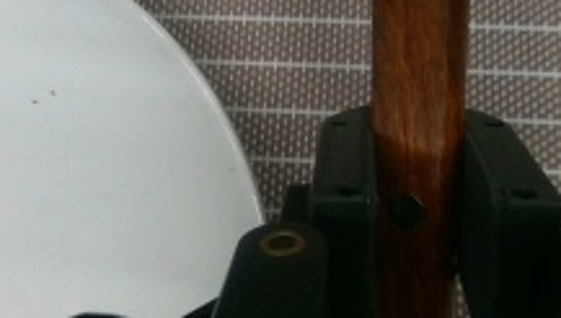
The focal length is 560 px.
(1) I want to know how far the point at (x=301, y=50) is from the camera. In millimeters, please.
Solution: Roughly 147 mm from the viewpoint.
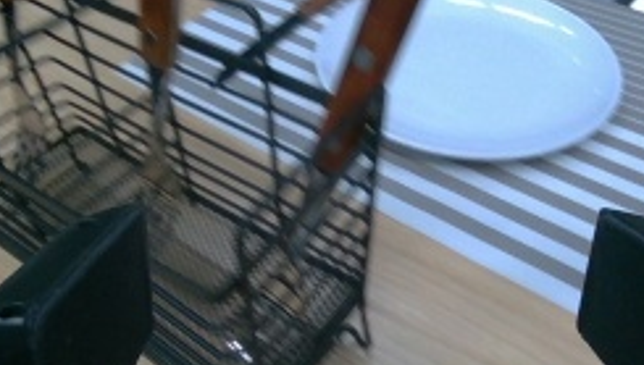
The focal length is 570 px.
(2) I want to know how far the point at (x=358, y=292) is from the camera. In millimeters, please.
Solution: Roughly 250 mm from the viewpoint.
